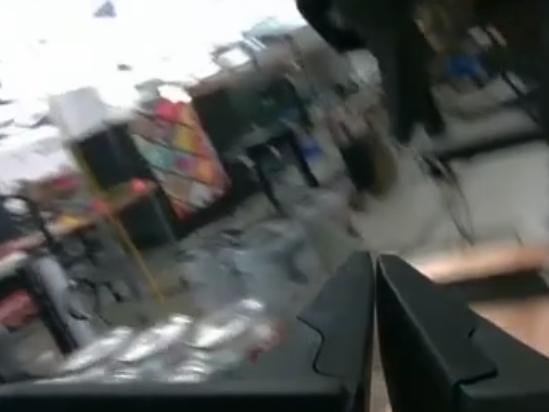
Q: Which is closest to the camera between the spot at pixel x=226, y=137 and the spot at pixel x=447, y=302? Tell me briefly.
A: That would be the spot at pixel x=447, y=302.
Q: Is the spot at pixel x=389, y=88 farther from the camera than the spot at pixel x=239, y=151? Write 1 for yes and 0 for no.
A: 0
Q: What's the z-distance of the spot at pixel x=16, y=350 from the camera? Tell me briefly.
A: Roughly 3.46 meters from the viewpoint.
